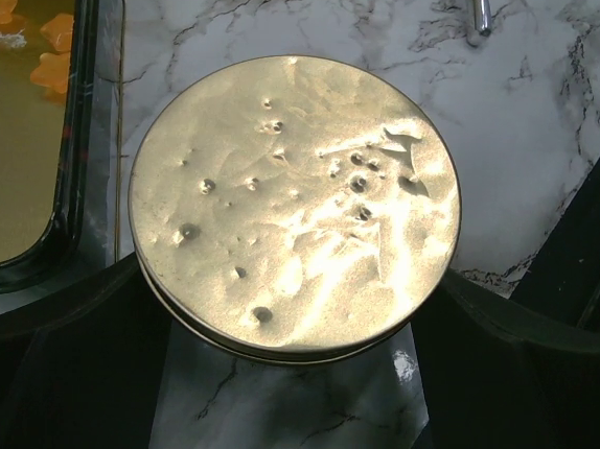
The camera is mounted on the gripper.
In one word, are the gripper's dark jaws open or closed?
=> Open
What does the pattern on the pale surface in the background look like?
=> It has a marble look, with dark grey veins running through white and grey.
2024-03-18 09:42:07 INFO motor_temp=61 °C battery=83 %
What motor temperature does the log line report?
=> The log line reports a motor temperature of 61 °C.
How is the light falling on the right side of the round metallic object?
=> Bright, with strong glare
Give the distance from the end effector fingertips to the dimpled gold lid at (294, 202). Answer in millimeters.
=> 55 mm
